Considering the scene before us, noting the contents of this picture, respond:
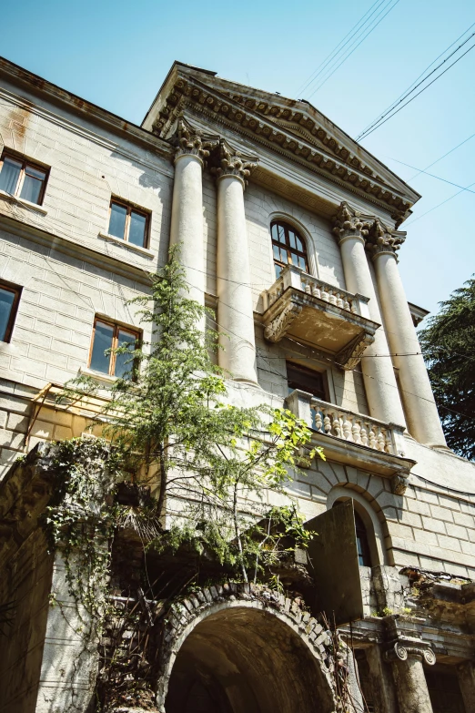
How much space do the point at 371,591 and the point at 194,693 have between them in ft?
13.2

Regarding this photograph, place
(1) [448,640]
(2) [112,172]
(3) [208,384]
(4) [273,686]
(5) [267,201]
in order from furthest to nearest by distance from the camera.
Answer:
(5) [267,201]
(2) [112,172]
(1) [448,640]
(3) [208,384]
(4) [273,686]

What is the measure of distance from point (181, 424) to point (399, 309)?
1277cm

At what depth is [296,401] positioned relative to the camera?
1539 centimetres

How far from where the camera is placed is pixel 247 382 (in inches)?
609

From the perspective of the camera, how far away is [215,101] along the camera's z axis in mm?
20688

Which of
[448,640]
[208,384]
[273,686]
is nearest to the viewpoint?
[273,686]

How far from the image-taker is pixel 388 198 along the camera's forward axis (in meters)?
23.8

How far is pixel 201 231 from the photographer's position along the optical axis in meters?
17.8

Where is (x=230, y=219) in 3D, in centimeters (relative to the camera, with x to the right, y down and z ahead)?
(-21, -412, 1867)

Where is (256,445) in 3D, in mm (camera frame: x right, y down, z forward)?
(344, 1646, 11422)

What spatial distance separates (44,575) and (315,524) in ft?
17.2

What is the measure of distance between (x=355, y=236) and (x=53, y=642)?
1793 cm

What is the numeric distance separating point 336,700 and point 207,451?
13.4 feet

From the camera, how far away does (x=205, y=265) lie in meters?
17.9

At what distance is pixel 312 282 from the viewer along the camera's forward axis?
1847cm

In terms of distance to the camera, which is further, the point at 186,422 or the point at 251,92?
the point at 251,92

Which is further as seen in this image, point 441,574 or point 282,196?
point 282,196

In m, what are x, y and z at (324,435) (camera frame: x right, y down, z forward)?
(2.10, 1.92, 14.98)

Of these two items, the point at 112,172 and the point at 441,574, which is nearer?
the point at 441,574

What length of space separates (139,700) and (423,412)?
44.9 feet

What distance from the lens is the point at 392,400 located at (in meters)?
18.2

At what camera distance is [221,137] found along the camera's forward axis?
20.4 metres
